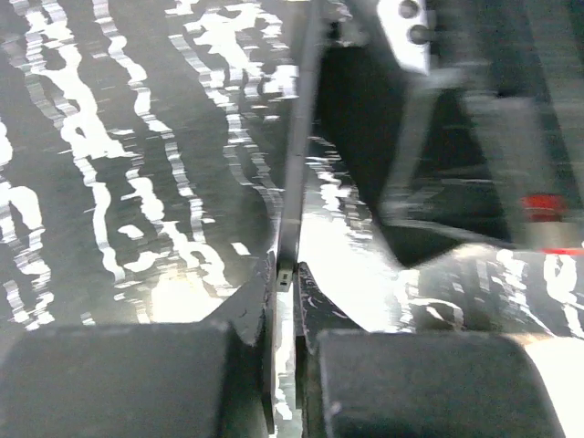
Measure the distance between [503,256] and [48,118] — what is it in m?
0.317

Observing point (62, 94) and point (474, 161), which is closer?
point (474, 161)

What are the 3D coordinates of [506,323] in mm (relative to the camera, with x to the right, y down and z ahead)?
(153, 73, 253)

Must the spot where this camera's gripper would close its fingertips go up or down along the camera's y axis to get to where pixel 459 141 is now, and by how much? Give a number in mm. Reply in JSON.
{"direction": "up", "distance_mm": 46}

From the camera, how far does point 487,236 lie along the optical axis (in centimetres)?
12.2

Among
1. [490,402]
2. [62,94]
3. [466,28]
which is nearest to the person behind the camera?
[490,402]

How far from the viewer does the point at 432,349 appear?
3.3 centimetres

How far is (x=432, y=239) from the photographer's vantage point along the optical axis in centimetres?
15.6

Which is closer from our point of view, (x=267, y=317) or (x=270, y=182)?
(x=267, y=317)

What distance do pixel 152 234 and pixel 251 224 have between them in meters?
0.062

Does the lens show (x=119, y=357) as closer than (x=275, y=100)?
Yes

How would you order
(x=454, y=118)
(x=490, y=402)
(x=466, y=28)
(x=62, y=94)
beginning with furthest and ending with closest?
(x=62, y=94), (x=454, y=118), (x=466, y=28), (x=490, y=402)

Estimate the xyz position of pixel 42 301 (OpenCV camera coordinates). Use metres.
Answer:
(-0.154, 0.049, 0.216)

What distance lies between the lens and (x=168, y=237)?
22.5cm

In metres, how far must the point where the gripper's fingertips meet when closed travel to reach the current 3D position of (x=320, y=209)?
0.095

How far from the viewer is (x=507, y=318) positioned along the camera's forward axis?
25.3 cm

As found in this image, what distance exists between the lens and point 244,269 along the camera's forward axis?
9.09 inches

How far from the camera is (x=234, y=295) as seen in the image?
102 mm

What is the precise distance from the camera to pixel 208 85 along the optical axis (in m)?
0.230

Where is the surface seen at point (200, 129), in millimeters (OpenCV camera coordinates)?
(-60, -60, 229)

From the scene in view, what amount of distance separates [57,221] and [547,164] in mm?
246

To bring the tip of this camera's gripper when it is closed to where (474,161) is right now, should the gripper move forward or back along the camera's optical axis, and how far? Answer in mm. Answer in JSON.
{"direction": "back", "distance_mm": 32}

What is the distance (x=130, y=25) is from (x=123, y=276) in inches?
6.29

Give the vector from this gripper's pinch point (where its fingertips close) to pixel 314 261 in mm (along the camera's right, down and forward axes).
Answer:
(16, 7, 87)

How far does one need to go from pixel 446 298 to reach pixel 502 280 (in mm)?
44

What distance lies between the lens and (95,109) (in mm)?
221

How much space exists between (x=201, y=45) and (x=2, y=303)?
0.202 metres
